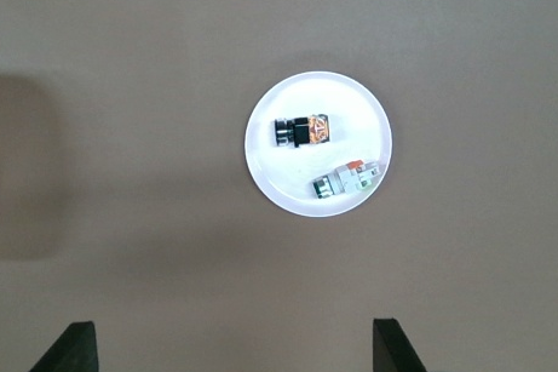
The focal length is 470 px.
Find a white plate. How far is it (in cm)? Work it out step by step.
Position in the image: (285, 171)
Edge pixels: (267, 93), (370, 196)
Apparent size = √((370 - 267)² + (196 - 93)²) = 146 px
Real size ≈ 18.4 cm
Distance = focal length × real size / apparent size = 470 × 18.4 / 146 = 59.2 cm
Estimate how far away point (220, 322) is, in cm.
65.3
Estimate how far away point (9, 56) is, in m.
0.618
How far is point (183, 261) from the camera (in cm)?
64.3
